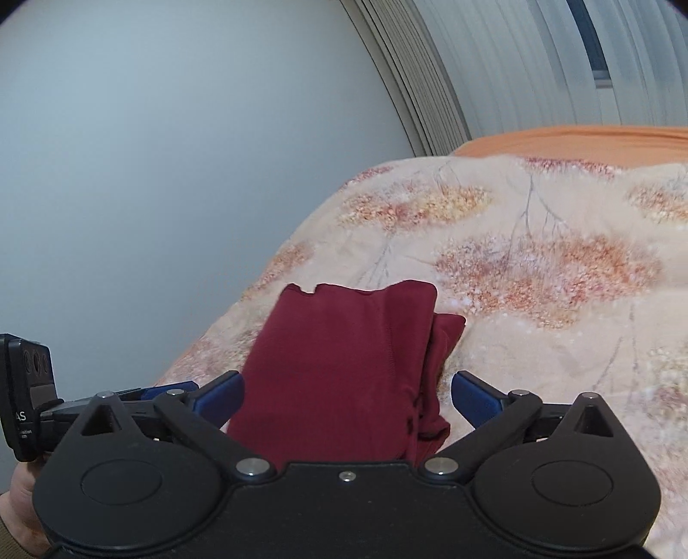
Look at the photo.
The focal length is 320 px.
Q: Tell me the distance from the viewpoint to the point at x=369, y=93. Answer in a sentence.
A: The depth of the point at x=369, y=93 is 2.08 m.
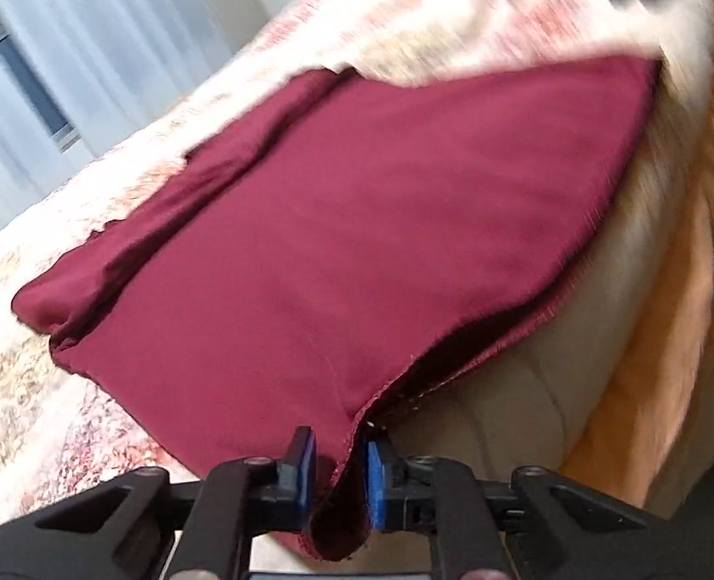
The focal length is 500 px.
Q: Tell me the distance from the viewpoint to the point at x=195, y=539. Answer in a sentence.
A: The depth of the point at x=195, y=539 is 0.07 m.
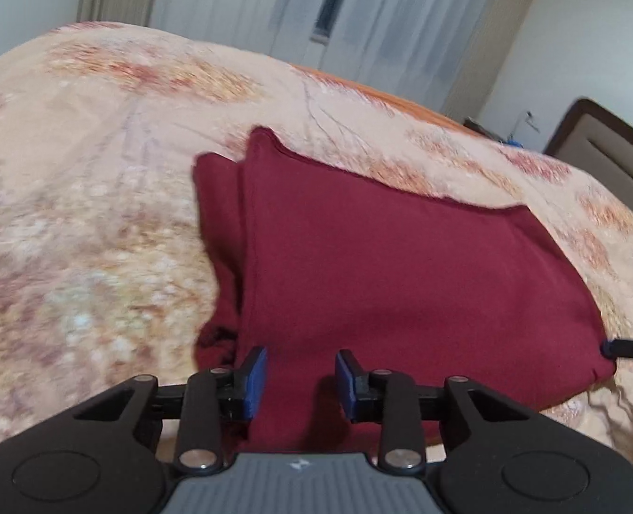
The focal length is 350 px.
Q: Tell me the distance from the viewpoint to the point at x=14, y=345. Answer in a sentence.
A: The depth of the point at x=14, y=345 is 0.11 m.
